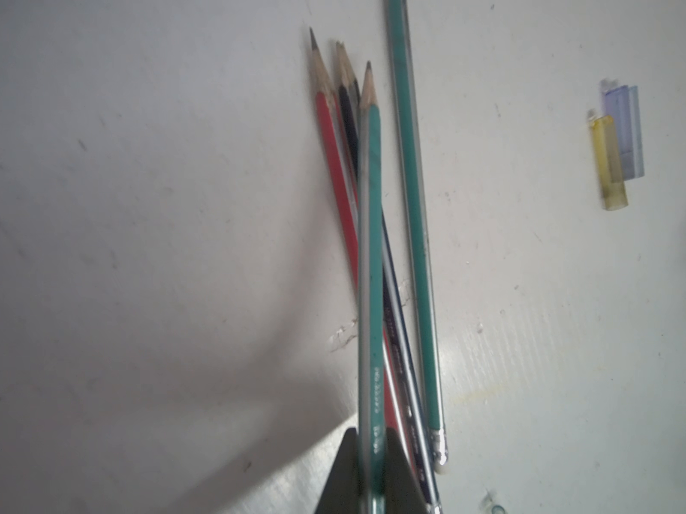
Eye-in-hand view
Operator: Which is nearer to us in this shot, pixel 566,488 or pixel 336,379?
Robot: Pixel 336,379
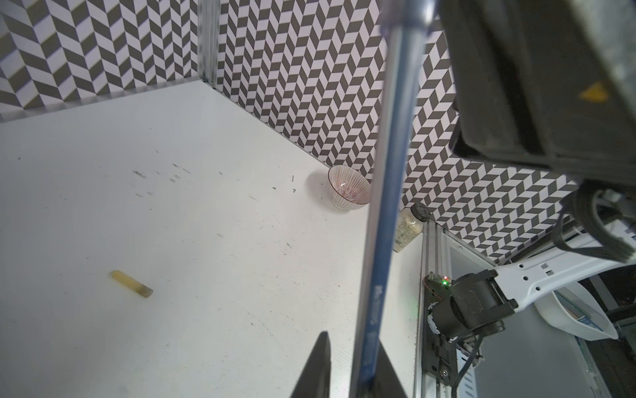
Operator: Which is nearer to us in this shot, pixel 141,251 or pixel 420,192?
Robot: Pixel 141,251
